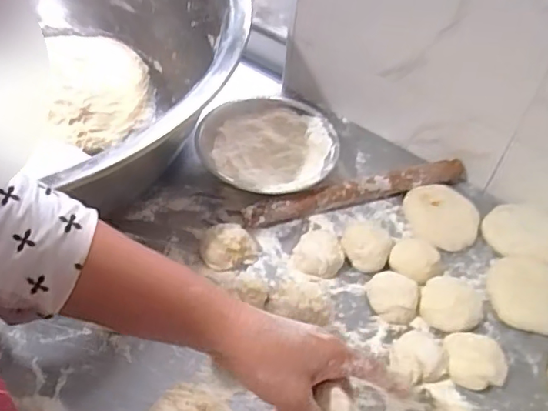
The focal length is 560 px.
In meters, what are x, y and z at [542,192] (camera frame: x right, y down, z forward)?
(0.325, -0.016, 0.697)

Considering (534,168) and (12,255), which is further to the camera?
(534,168)

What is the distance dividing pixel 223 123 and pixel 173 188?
11.3 cm

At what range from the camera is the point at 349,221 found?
0.690 m

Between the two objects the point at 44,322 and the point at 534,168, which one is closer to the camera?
the point at 44,322

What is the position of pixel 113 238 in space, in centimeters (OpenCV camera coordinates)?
(-10.7, 2.2, 36.8)

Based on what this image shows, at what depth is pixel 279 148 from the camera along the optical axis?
2.393ft

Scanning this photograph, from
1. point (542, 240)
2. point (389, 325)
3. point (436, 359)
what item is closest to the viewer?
point (436, 359)

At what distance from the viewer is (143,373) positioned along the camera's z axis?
0.540 metres

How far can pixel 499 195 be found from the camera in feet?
2.395

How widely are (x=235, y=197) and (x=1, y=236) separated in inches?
15.12

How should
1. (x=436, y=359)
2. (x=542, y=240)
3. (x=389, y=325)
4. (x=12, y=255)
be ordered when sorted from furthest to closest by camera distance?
(x=542, y=240) > (x=389, y=325) > (x=436, y=359) > (x=12, y=255)

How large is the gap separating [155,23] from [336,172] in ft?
1.221

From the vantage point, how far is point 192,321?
0.361 m

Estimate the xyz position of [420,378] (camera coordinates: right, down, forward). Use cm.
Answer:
(14.0, 16.6, 54.6)

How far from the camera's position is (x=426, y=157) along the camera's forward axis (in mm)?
762

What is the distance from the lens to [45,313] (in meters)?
0.356

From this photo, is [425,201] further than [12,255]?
Yes

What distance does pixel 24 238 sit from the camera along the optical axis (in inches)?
13.33

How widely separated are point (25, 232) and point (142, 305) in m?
0.087

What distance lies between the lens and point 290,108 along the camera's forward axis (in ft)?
2.475

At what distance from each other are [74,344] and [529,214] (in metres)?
0.550

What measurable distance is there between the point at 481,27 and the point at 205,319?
0.458 meters
